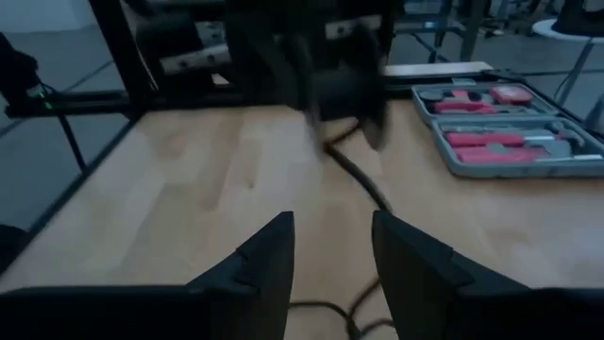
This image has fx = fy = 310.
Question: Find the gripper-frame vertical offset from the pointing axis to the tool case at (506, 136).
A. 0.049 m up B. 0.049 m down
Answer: B.

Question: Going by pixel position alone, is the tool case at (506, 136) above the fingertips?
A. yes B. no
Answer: A.

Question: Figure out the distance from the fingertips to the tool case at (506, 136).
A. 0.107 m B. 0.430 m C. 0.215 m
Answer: B.

